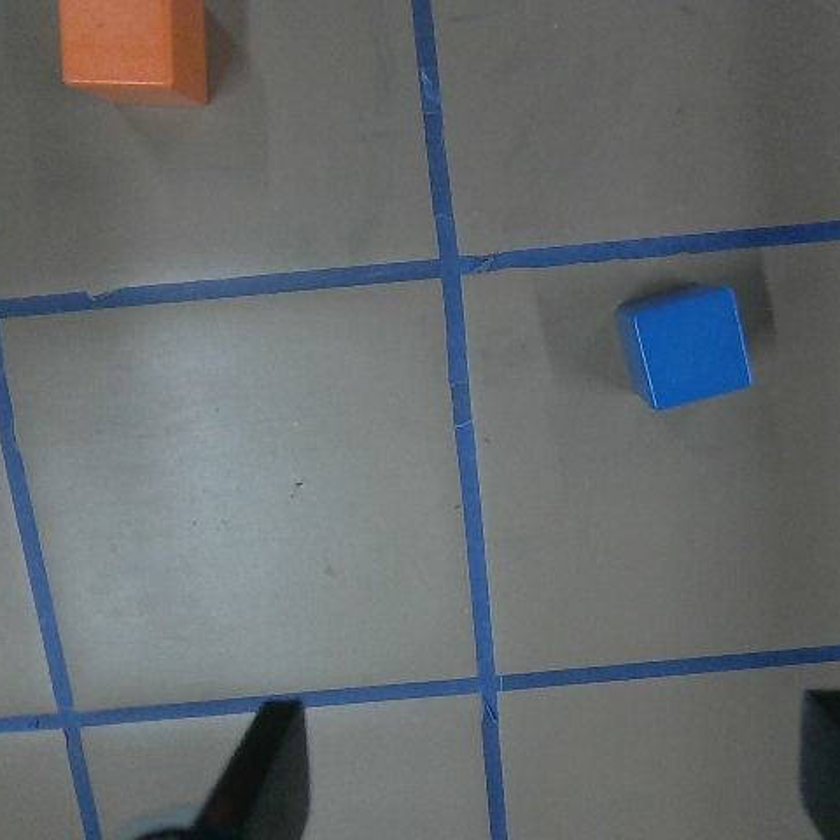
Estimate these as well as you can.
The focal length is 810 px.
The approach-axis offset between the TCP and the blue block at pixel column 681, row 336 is 23.3cm.
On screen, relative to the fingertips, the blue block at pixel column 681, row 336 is higher.
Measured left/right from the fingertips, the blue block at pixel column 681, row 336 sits 7.8cm to the right.
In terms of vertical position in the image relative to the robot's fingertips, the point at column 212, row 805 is further down.
